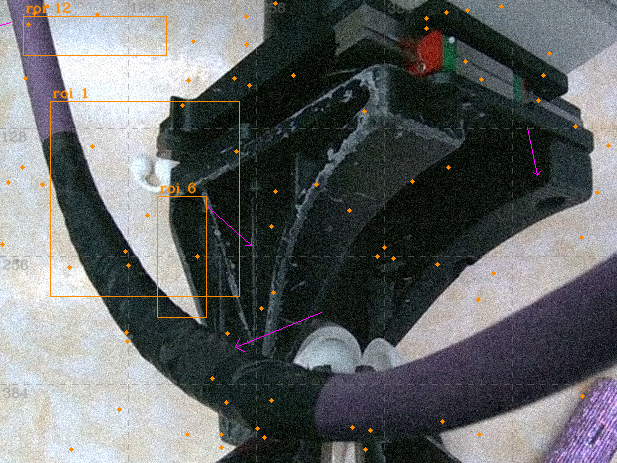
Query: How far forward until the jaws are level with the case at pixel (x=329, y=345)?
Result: ~1.1cm.
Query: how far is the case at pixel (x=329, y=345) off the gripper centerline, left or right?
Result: Left by 0.5cm.
